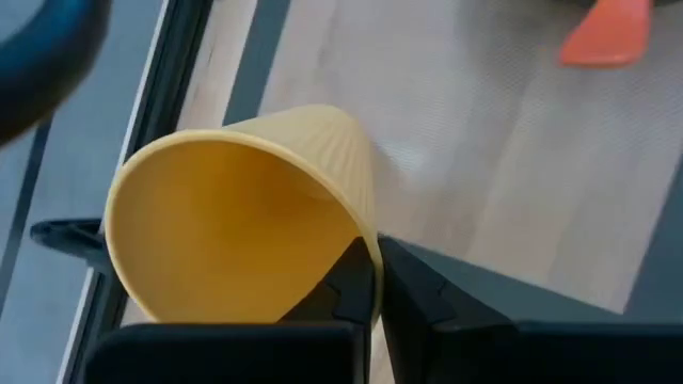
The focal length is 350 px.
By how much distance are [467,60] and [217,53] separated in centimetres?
17.4

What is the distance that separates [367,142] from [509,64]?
94mm

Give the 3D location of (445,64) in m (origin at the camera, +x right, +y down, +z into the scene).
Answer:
(0.062, -0.079, 0.208)

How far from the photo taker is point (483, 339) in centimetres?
4.2

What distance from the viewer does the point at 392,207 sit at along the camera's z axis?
0.216 meters

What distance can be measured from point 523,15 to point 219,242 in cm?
20.5

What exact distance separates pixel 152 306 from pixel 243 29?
208 millimetres

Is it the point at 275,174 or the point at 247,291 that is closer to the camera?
the point at 247,291

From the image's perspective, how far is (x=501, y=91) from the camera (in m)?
0.200

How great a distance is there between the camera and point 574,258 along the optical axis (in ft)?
0.620

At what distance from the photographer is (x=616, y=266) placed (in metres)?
0.184

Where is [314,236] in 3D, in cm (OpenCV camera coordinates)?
(-1.4, 2.0, 16.8)

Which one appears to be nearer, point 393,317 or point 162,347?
point 162,347

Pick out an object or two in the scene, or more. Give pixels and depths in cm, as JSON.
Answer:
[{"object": "yellow ribbed cup", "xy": [240, 228], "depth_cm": 15.2}]

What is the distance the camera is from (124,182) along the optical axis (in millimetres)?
89

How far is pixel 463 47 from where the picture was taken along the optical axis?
0.675 feet

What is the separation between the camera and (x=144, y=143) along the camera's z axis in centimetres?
25.2

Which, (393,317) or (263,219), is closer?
(393,317)
